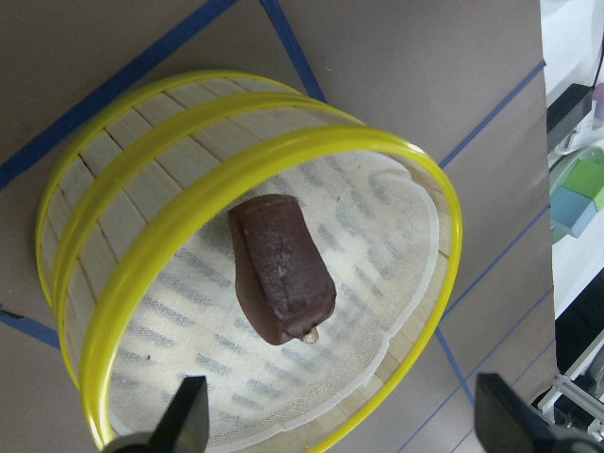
Point x=493, y=25 and point x=341, y=326: which is further from the camera?
point x=493, y=25
Pick the farther one: point x=302, y=176 or point x=361, y=382.
point x=361, y=382
What's the depth of point x=398, y=143 in this frame? Answer in centimetres.
19.9
